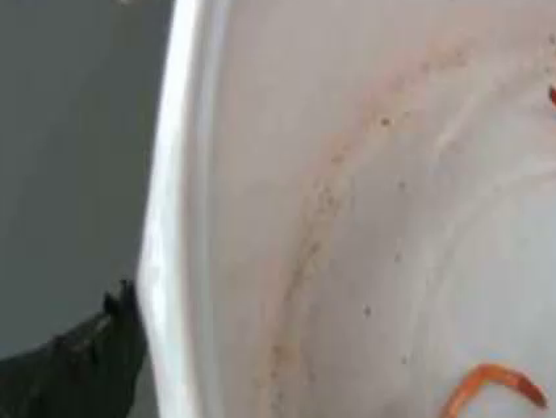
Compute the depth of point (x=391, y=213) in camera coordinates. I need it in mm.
183
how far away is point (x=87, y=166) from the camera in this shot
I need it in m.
0.181
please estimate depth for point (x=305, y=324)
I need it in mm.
170
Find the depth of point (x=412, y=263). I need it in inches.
7.0
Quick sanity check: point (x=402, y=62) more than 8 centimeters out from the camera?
yep
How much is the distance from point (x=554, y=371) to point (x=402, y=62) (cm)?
8.2
